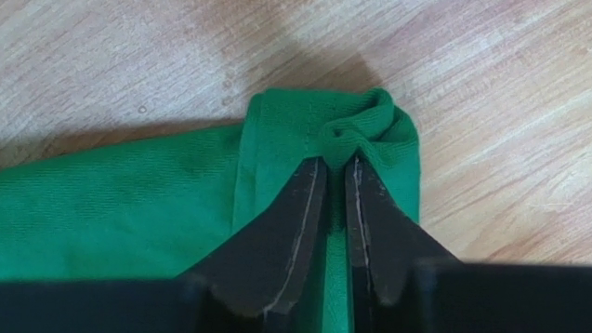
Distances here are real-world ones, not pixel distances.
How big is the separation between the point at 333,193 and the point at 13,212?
0.337 ft

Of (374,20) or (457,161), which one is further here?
(457,161)

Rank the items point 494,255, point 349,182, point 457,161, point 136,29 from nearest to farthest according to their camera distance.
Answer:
point 349,182 < point 136,29 < point 457,161 < point 494,255

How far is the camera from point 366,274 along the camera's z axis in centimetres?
8.1

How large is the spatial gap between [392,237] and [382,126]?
0.077 metres

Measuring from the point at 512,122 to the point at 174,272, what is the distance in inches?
4.79

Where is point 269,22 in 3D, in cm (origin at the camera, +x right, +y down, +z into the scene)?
(-0.7, -3.9, 16.2)

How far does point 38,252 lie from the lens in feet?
0.652

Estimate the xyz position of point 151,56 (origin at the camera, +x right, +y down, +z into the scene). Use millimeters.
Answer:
(-39, -31, 165)

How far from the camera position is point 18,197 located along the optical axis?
0.184m

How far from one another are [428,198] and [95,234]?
4.25 inches

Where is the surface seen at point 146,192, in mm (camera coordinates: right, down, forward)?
(-45, 7, 187)

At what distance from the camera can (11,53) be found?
0.531 ft

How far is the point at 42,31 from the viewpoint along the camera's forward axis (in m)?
0.159

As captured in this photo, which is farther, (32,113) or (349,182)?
(32,113)

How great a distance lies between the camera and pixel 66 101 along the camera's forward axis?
0.560 ft

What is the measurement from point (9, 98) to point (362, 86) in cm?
9.9

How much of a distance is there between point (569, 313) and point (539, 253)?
0.647ft

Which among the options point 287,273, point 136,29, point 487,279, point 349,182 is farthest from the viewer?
point 136,29

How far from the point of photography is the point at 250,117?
0.172 meters

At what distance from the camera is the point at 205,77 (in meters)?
0.169

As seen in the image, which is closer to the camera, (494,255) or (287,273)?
(287,273)

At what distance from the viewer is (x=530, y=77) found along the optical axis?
0.176m
